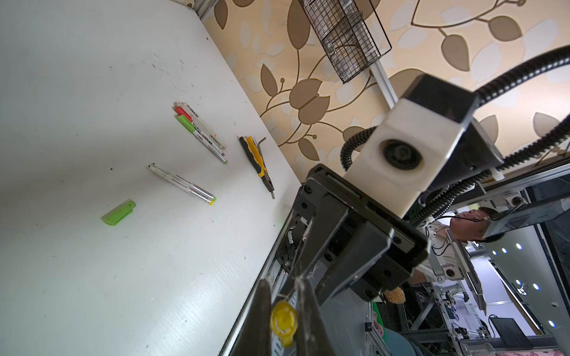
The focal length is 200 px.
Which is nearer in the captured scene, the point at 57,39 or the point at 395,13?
the point at 57,39

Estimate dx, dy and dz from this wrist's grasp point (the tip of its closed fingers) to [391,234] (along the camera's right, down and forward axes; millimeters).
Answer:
(72, -15, 37)

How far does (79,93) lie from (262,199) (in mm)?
404

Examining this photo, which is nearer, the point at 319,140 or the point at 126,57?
the point at 126,57

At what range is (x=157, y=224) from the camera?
32.0cm

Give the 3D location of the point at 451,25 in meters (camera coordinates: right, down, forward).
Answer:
(0.455, -0.390, 0.543)

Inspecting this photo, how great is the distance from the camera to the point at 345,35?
568mm

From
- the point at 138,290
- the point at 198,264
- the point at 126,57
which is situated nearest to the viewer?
the point at 138,290

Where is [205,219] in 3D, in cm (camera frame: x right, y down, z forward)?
(-15.7, 7.7, 39.3)

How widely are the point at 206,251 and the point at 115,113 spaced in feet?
0.894

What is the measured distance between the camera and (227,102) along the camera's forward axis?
0.617m

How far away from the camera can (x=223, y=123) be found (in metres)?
0.559

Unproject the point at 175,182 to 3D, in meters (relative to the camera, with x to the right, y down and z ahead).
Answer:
(-0.203, 0.008, 0.368)

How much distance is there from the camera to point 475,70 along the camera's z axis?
1.836ft

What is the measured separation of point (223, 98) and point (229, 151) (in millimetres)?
183

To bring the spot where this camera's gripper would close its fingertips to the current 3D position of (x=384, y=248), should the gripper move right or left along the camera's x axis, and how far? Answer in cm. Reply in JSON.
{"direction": "right", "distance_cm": 6.4}

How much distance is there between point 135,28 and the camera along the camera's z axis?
0.446 metres

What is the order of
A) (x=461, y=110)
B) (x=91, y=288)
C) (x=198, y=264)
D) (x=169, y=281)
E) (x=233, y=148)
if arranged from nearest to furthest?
(x=461, y=110), (x=91, y=288), (x=169, y=281), (x=198, y=264), (x=233, y=148)

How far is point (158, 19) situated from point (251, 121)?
1.125 feet

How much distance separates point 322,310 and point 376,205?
536 mm

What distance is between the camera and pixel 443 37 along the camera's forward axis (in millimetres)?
557

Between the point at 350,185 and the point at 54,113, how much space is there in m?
0.396

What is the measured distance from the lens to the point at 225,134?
0.545 metres

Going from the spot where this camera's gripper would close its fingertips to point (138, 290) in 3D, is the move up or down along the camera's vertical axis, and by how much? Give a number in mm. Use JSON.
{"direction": "down", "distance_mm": 92}

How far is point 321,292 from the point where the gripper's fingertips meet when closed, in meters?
0.030

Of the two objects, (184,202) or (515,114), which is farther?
(515,114)

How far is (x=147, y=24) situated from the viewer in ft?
1.579
